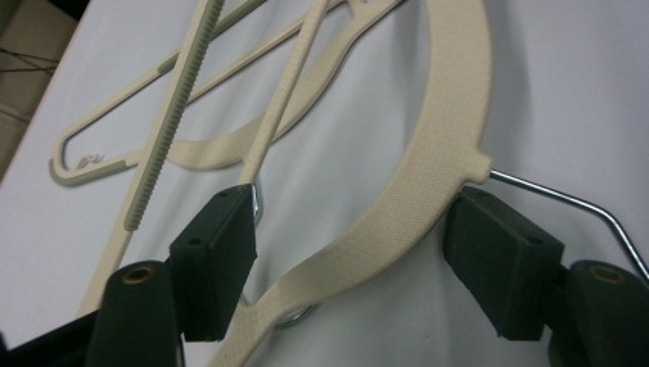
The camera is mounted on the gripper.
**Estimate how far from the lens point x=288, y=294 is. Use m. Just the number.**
0.117

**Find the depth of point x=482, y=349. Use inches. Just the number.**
3.7

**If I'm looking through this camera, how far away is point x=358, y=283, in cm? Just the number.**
11.1

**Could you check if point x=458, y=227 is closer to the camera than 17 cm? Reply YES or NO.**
YES

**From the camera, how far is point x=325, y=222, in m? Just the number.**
0.135

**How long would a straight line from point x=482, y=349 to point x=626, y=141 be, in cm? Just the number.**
7.3

